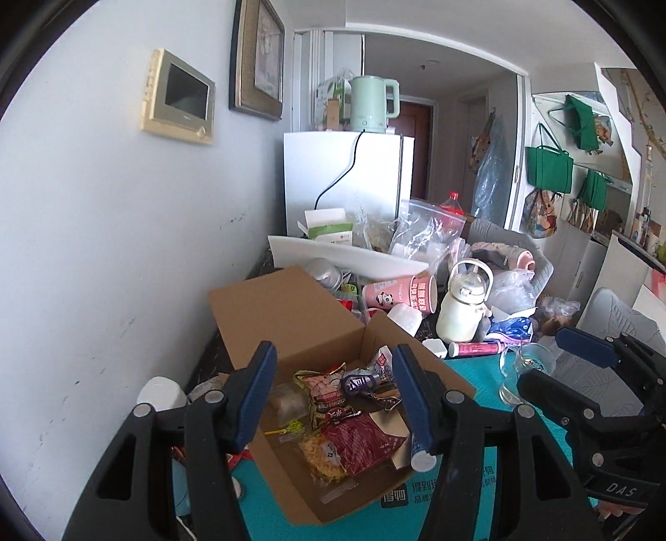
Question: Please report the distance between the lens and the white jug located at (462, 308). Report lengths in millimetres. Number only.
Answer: 476

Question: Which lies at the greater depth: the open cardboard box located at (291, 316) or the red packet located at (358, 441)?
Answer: open cardboard box

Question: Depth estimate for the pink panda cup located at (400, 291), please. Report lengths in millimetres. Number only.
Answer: 572

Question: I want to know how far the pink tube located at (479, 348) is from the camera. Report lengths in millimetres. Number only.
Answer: 480

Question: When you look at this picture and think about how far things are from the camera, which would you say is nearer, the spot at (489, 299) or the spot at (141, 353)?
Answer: spot at (141, 353)

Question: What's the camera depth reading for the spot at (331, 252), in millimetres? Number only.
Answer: 552

